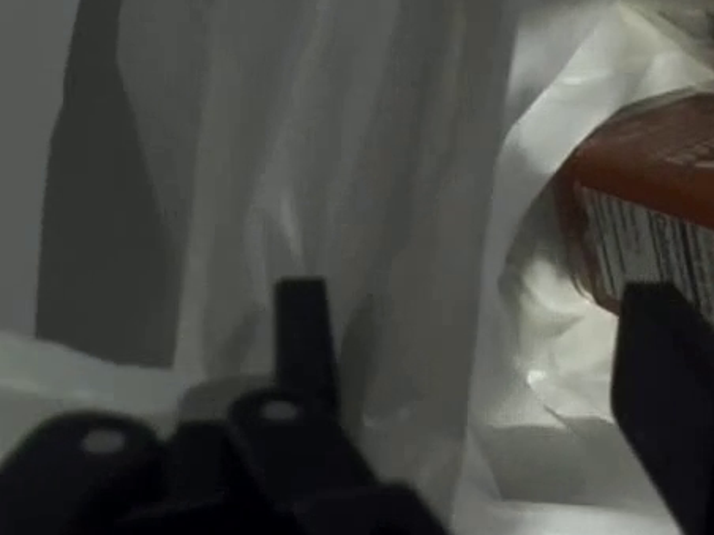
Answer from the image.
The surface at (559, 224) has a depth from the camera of 28 cm.
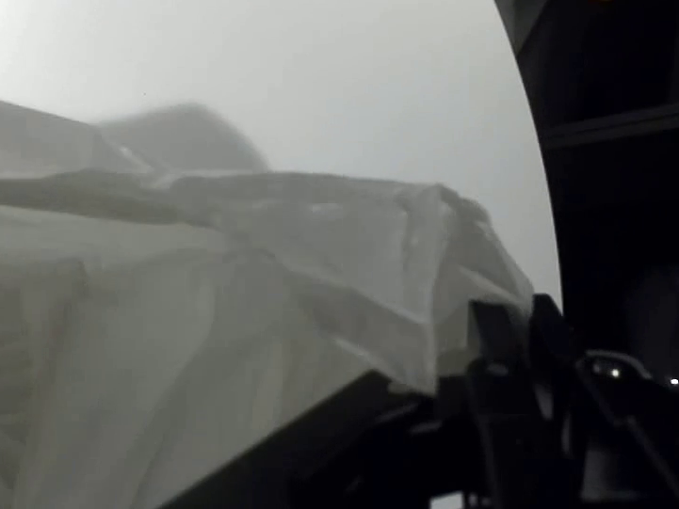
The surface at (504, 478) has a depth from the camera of 9 cm.
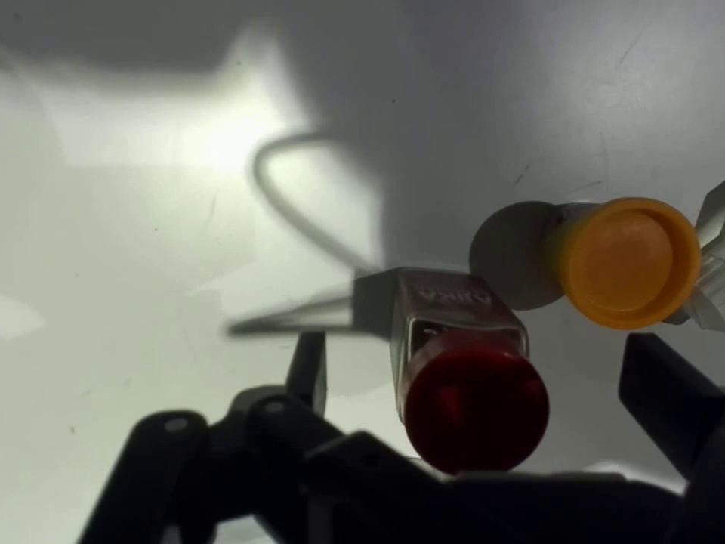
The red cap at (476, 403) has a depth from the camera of 17 cm.
